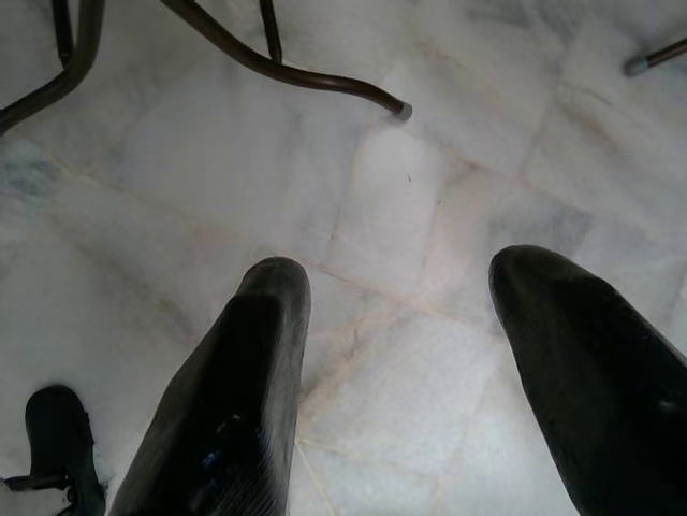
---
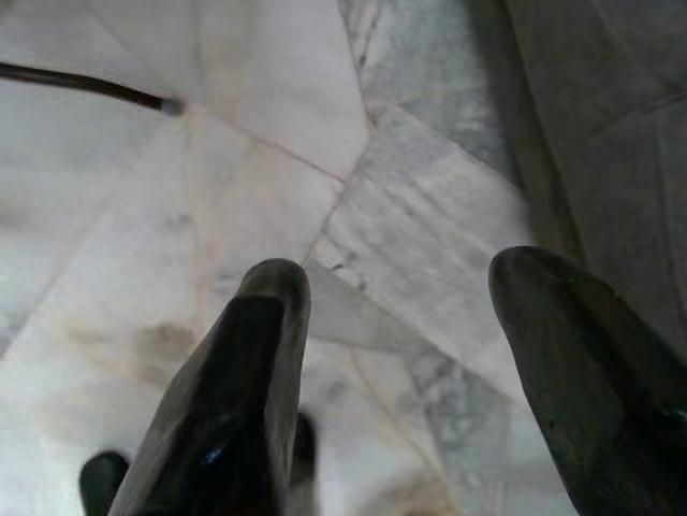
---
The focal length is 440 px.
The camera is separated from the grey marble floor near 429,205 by seventy centimetres.
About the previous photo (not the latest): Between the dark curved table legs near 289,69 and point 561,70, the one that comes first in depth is the dark curved table legs near 289,69.
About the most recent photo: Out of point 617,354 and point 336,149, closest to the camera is point 617,354.
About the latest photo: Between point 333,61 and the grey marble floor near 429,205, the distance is thirty centimetres.
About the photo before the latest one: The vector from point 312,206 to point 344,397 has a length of twenty-nine centimetres.
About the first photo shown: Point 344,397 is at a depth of sixty-four centimetres.
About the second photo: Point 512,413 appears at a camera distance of sixty-six centimetres.
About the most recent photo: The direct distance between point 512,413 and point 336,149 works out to fifty centimetres.
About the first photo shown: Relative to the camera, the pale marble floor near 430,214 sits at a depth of seventy centimetres.
